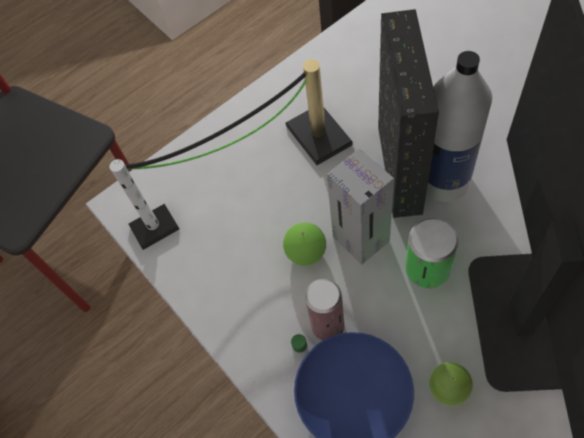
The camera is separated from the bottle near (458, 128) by 37 inches.
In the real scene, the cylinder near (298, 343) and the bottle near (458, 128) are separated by 16 inches, point to point.
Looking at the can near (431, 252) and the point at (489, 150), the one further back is the point at (489, 150).
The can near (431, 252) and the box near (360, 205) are 6 inches apart.
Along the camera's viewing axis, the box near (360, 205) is 36 inches out.
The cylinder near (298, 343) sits 40 inches from the camera.
